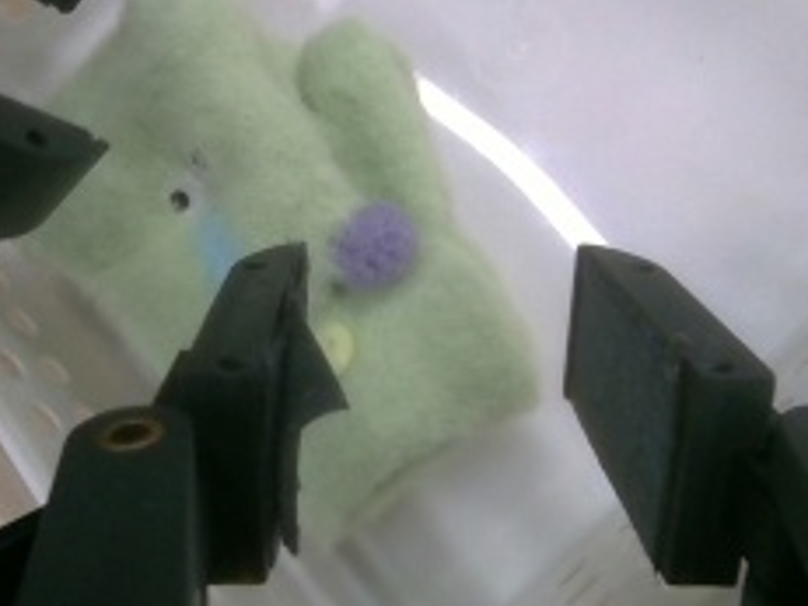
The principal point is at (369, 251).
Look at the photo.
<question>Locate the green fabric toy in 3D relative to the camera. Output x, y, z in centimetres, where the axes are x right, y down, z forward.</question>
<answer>(-1.9, -2.1, 13.8)</answer>
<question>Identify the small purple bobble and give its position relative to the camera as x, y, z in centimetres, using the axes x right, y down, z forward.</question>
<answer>(0.2, -0.3, 13.9)</answer>
